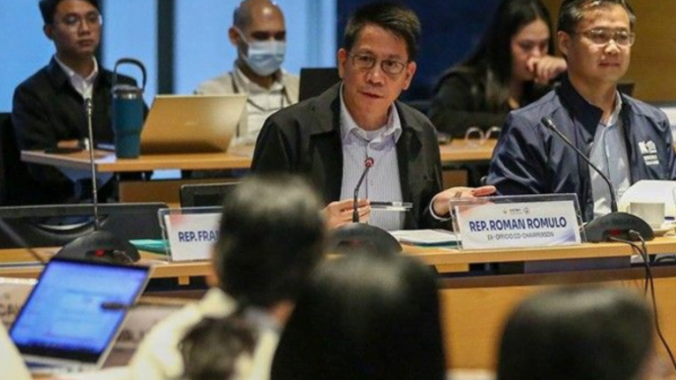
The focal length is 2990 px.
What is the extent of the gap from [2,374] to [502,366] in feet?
4.33

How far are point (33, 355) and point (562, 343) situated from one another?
2472 mm

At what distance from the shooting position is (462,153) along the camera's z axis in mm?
10705

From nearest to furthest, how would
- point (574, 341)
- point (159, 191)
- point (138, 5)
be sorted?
point (574, 341), point (159, 191), point (138, 5)

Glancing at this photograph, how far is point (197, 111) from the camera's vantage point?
34.9 ft

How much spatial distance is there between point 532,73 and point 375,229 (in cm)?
550

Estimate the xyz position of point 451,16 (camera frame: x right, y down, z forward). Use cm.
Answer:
(68, -104, 1793)

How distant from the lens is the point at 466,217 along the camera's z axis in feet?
22.4

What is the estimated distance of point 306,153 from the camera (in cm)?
765

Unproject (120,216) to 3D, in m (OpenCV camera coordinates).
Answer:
(-0.52, 0.06, 7.18)

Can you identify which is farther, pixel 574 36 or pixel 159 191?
pixel 159 191

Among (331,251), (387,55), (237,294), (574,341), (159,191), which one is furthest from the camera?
(159,191)

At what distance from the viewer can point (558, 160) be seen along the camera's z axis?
7839 mm

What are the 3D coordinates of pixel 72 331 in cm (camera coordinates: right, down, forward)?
(-47, 25, 525)

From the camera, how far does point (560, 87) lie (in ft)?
26.6

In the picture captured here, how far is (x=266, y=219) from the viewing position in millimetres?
3940

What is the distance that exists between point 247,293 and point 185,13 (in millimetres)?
13542

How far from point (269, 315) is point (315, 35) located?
1384 cm

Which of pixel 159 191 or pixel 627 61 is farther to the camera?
pixel 159 191

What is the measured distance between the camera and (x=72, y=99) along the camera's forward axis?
1168 centimetres

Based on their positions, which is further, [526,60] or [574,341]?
[526,60]

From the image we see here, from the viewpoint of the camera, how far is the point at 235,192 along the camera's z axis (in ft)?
13.2

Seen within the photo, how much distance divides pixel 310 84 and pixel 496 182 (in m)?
3.38
